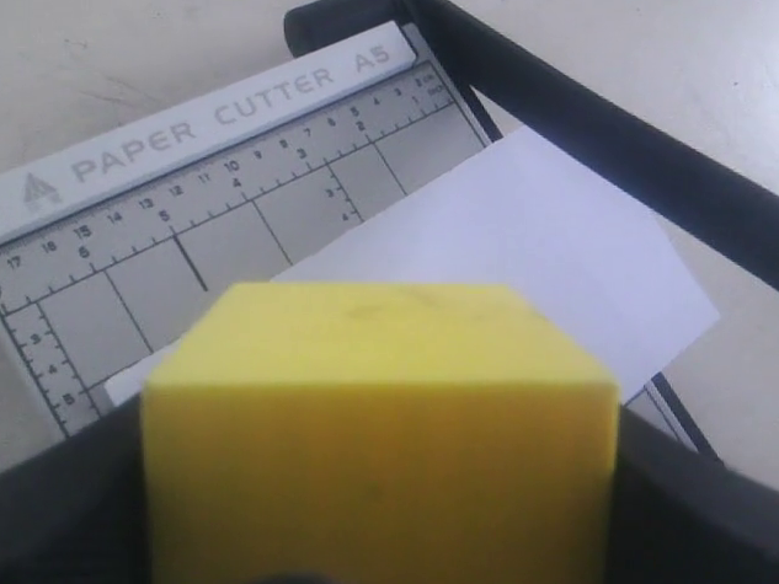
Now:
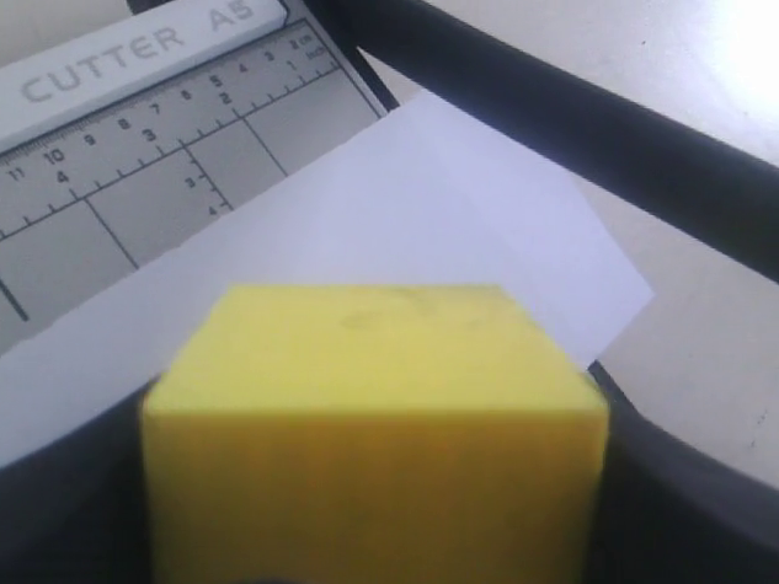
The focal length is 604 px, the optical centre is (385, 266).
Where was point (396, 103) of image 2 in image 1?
[500, 135]
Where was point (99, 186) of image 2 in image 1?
[262, 191]
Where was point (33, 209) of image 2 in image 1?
[215, 206]
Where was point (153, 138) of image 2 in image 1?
[304, 156]
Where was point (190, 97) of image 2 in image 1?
[334, 124]
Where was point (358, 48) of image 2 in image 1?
[470, 86]
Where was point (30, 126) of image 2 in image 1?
[219, 143]
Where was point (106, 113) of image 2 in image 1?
[271, 134]
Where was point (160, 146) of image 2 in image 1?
[309, 163]
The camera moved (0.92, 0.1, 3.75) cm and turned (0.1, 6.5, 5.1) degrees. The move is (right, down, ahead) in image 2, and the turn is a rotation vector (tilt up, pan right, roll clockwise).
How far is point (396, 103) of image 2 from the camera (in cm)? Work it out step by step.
In image 1: (500, 135)
Lens distortion: small
With the camera's turn undone = (500, 135) rotated by (-0.1, -6.5, -5.1) degrees = (418, 131)
Shift in y = 131 − 103 = 28 px
Pixels from centre = 131 − 266 = -135 px
Depth = (focal length × move down − pixels from centre × move ahead) ÷ shift = (604 × 0.1 − (-135) × 3.75) ÷ 28 = (60.4 − (-506.25)) ÷ 28 = 566.65 ÷ 28 = 20.2 cm
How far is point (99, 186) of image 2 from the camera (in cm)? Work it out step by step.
In image 1: (262, 191)
Lens distortion: small
With the camera's turn undone = (262, 191) rotated by (-0.1, -6.5, -5.1) degrees = (182, 204)
Shift in x = 182 − 99 = 83 px
Pixels from centre = 182 − 385 = -203 px
Depth = (focal length × move right − pixels from centre × move ahead) ÷ shift = (604 × 0.92 − (-203) × 3.75) ÷ 83 = (555.68 − (-761.25)) ÷ 83 = 1316.93 ÷ 83 = 15.9 cm
